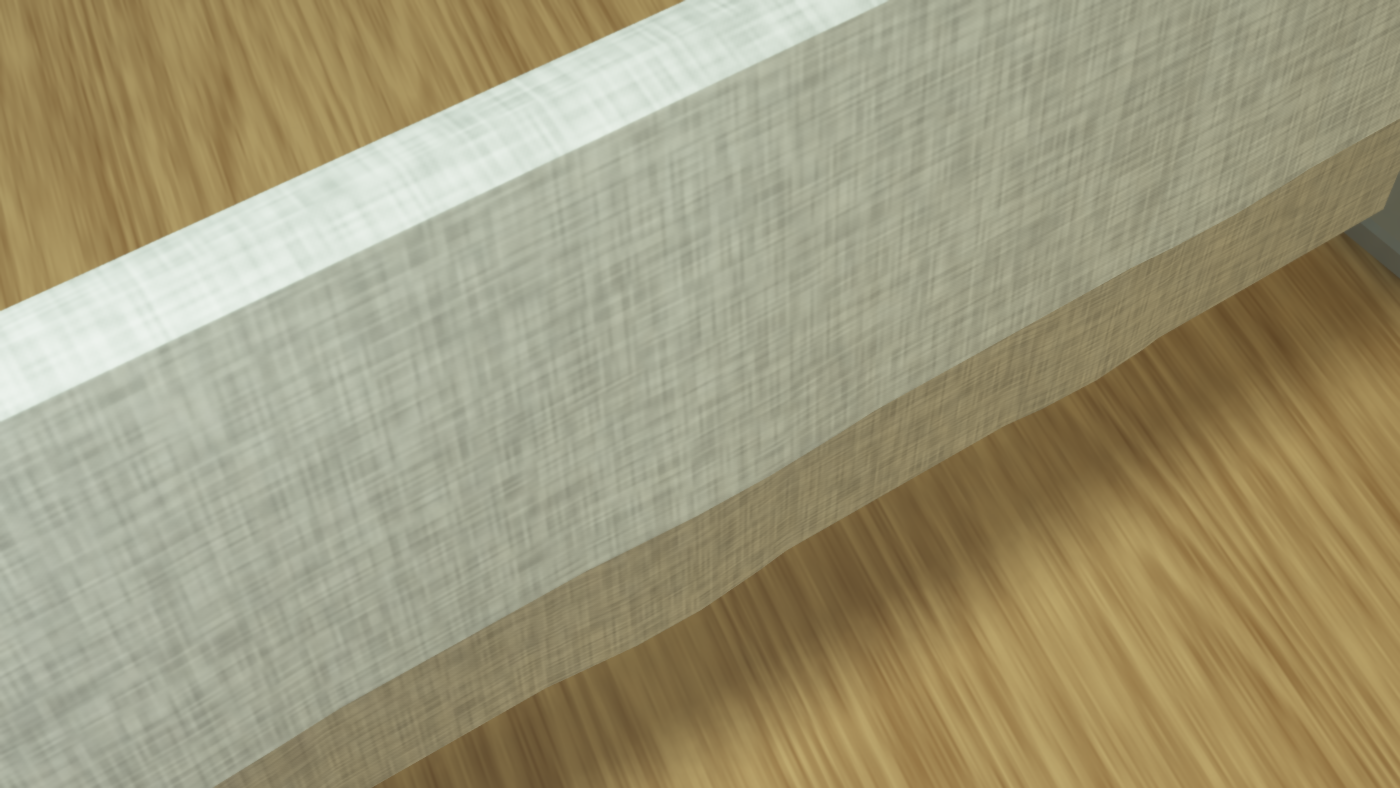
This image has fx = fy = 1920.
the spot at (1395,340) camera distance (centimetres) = 57.2
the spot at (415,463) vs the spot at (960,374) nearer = spot at (415,463)
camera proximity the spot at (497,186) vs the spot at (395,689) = spot at (497,186)
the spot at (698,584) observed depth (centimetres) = 42.3
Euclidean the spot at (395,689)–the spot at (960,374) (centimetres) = 14.3
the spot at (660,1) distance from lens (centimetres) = 67.3
